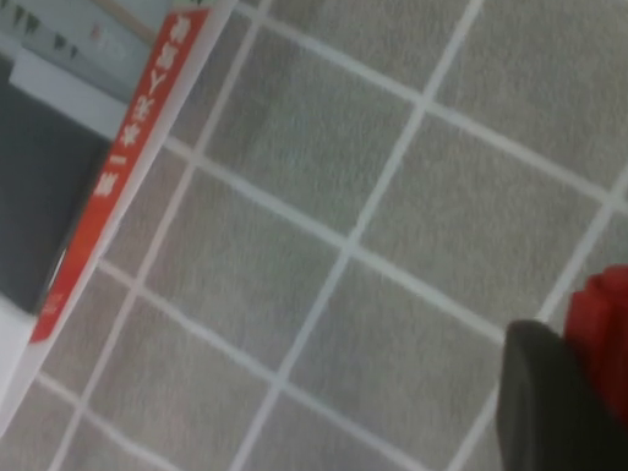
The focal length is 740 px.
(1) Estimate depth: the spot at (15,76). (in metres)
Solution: Approximately 0.193 metres.
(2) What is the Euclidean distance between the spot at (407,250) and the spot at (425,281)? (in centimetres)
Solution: Approximately 0.9 centimetres.
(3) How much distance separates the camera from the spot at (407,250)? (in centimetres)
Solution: Looks like 18.5 centimetres.
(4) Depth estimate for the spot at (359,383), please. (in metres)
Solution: 0.190 metres, roughly.
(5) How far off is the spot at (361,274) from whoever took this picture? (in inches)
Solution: It's roughly 7.4 inches from the lens.
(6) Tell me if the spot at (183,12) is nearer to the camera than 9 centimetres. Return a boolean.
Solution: False
